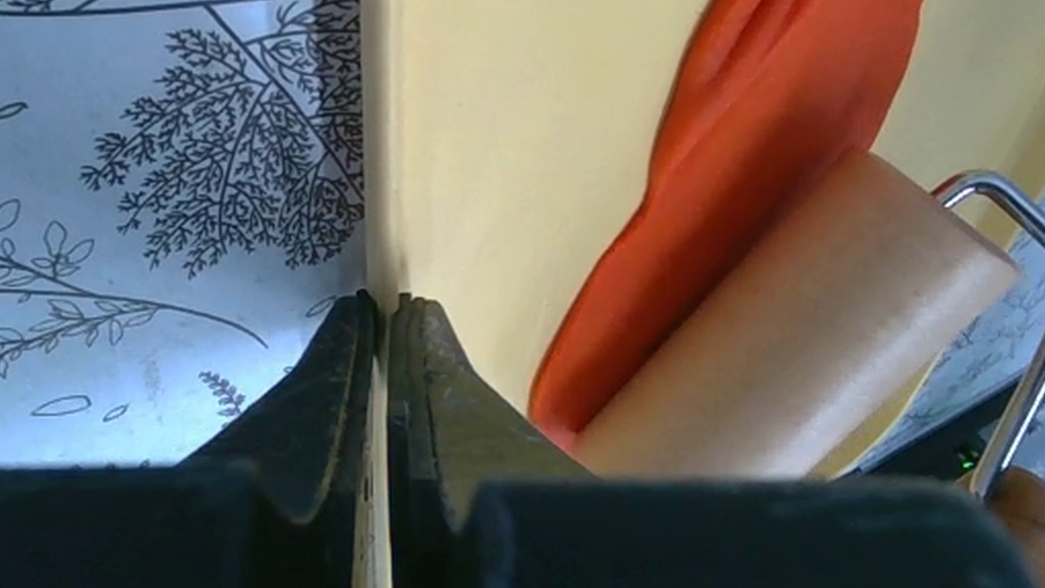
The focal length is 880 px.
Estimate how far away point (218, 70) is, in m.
0.11
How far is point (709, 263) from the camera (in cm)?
19.6
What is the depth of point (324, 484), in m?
0.07
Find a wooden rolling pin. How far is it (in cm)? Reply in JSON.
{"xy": [869, 279], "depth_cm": 17.5}
